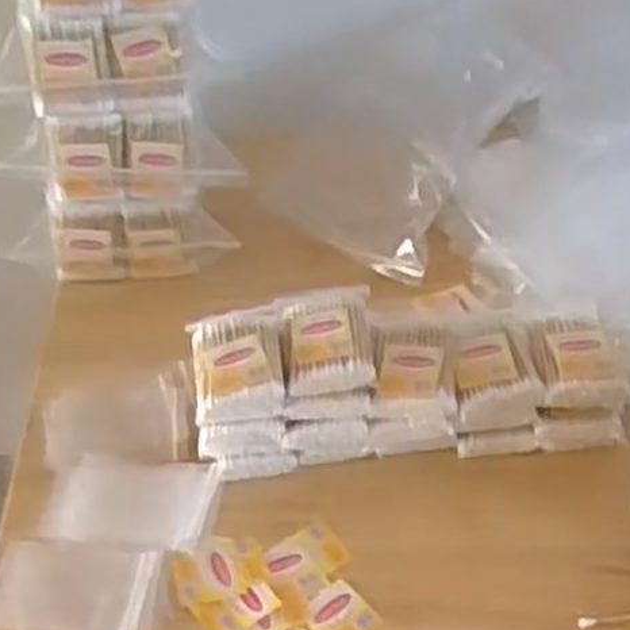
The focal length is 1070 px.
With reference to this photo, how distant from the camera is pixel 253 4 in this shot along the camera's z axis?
50.90 inches

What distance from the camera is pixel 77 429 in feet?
2.437

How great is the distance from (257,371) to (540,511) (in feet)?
0.696

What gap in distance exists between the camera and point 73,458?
721mm

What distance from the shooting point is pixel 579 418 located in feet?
2.367

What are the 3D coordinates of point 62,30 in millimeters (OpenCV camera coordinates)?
(-173, -194, 752)

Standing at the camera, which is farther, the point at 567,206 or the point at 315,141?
the point at 315,141

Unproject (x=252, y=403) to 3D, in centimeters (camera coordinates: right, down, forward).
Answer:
(-4.0, 5.6, 67.4)

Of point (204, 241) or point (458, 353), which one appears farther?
point (204, 241)

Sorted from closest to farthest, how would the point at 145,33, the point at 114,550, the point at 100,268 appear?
the point at 114,550
the point at 145,33
the point at 100,268

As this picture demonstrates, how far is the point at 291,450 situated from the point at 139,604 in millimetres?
142

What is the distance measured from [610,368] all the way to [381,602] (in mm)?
212

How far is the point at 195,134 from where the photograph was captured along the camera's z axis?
81.5cm

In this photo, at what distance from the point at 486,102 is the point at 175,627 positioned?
0.479 m

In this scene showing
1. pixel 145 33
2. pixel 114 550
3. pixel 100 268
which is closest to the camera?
pixel 114 550

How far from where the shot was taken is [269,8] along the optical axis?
1298 mm

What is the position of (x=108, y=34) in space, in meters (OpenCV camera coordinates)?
(-0.143, -0.193, 0.760)

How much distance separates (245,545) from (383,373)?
0.143m

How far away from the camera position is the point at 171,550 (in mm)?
670

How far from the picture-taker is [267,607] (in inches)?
25.17

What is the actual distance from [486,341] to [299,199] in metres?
0.246

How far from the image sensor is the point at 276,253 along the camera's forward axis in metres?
0.871

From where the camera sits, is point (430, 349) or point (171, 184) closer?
point (430, 349)
